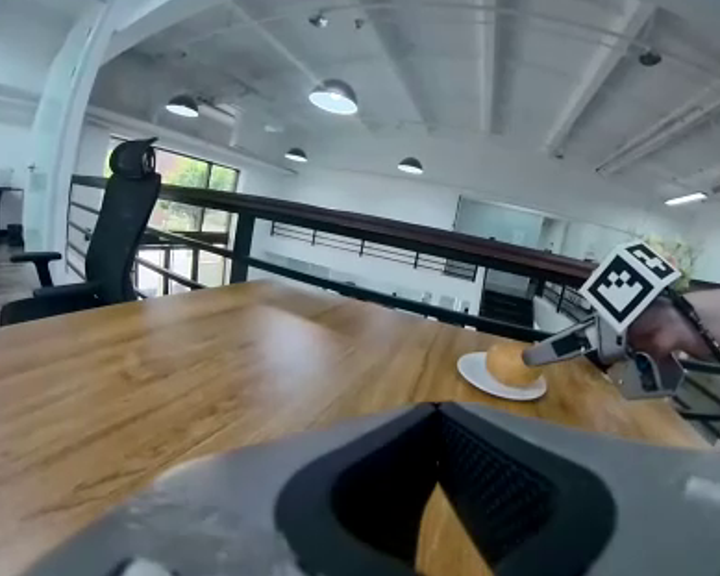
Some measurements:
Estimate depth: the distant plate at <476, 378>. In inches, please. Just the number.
16.4
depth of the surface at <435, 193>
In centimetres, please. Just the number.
536.4
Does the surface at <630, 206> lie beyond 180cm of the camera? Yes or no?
Yes.
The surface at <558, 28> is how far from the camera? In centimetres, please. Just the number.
174.4
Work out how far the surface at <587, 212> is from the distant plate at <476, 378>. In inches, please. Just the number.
232.3
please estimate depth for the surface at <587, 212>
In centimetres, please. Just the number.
419.2
